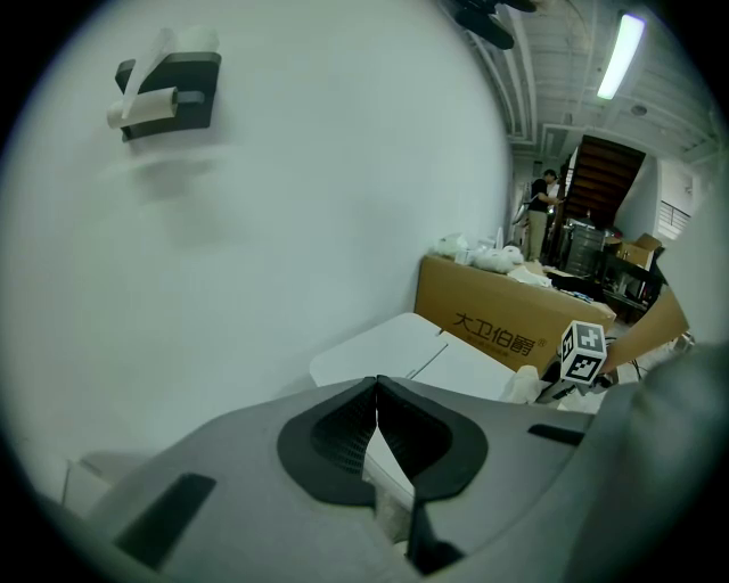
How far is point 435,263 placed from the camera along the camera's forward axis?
28.07 inches

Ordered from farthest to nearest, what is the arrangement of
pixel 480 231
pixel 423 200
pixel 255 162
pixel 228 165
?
1. pixel 480 231
2. pixel 423 200
3. pixel 255 162
4. pixel 228 165

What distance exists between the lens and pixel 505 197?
7.373ft

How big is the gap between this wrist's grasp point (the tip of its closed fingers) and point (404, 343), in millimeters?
371

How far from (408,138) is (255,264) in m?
0.639

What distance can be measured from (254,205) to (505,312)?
0.813m

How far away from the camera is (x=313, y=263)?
41.4 cm

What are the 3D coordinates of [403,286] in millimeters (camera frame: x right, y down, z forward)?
(152, -22, 735)

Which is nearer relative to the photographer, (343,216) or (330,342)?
(343,216)

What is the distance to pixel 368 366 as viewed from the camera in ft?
1.255

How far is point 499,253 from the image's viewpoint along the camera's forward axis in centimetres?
58.9

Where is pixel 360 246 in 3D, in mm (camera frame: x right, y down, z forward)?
(-24, -134, 501)

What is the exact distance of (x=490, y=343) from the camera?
1.993 ft

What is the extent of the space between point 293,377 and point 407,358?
1.128 ft

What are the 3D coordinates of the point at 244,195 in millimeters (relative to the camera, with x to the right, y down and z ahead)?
(-235, -182, 259)

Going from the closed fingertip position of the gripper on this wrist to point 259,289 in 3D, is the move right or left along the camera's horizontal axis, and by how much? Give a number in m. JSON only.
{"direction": "left", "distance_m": 0.247}

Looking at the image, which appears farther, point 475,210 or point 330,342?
point 475,210

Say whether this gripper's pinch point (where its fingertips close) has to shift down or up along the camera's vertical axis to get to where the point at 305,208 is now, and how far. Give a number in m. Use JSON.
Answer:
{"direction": "up", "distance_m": 0.241}

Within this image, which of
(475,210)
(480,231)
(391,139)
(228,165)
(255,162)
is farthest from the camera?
(480,231)

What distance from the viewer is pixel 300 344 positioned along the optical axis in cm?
45.5

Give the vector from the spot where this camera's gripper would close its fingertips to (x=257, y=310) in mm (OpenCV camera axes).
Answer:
(-257, -11, 238)

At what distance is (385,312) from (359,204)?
1.399 feet

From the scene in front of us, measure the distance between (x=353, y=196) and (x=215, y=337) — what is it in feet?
1.565

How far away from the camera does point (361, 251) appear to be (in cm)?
51.0

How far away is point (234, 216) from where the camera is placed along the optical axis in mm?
260

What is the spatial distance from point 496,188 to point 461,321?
1996mm

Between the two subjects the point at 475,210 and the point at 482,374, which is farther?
the point at 475,210
